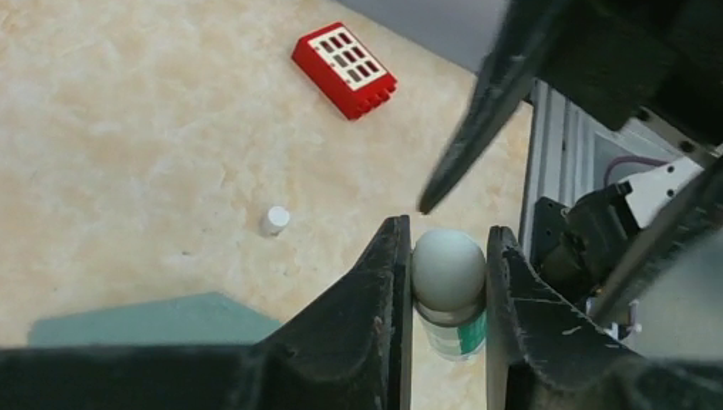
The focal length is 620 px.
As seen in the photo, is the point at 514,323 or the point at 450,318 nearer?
the point at 514,323

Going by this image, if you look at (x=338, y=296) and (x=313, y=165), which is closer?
(x=338, y=296)

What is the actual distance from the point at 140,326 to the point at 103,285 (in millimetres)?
44

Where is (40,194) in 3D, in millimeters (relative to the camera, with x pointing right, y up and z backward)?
(-246, 10, -514)

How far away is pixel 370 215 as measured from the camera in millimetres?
615

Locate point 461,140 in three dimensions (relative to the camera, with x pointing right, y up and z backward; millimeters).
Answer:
(32, 21, -193)

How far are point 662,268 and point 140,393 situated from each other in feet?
0.568

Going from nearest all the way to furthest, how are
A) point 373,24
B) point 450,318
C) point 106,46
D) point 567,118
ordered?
1. point 450,318
2. point 106,46
3. point 373,24
4. point 567,118

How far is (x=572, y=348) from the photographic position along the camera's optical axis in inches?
3.01

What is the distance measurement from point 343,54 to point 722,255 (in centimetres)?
56.6

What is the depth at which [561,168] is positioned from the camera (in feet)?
2.458

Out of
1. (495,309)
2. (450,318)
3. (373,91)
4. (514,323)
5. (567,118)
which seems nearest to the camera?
(514,323)

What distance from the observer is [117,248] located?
20.26 inches

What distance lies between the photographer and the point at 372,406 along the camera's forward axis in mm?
87

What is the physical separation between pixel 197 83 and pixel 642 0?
0.503m

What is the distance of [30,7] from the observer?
23.37 inches

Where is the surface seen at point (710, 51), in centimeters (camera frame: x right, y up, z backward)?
(10.6, 4.6, -17.1)

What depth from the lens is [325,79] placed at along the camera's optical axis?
2.160 feet

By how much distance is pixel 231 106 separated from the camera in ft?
2.029

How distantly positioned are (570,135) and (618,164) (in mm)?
80

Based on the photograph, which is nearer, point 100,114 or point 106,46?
point 100,114

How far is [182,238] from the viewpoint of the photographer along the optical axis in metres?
0.536

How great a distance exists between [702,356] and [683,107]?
58.2 centimetres
